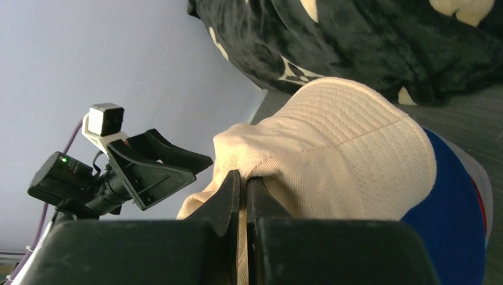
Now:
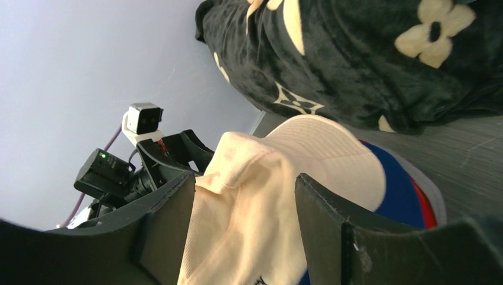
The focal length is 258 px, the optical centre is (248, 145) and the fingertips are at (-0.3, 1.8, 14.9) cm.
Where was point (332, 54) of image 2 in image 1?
[352, 18]
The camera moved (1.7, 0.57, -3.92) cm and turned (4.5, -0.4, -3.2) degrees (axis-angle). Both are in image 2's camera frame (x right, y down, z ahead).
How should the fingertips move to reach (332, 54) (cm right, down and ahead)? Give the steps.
In image 1: (352, 18)
Lens distortion: small
With the camera's turn undone = (352, 18) rotated by (-4.5, 0.4, 3.2) degrees = (357, 48)
Parallax in x = 357 - 332 = 25 px
Pixels from centre = 357 - 248 = 109 px
Depth = (focal length × move right - pixels from centre × move ahead) / parallax = (258 × 1.7 - 109 × (-3.92)) / 25 = (438.6 - (-427.28)) / 25 = 865.88 / 25 = 34.6 cm
Right of the camera ≈ 11.4 cm
Down from the camera ≈ -12.4 cm
Offset = (right, down, depth) - fingertips = (11.4, -12.4, 34.6) - (-0.3, 1.8, 14.9) = (11.7, -14.2, 19.7) cm
If I closed now, would that point be between the fingertips? no
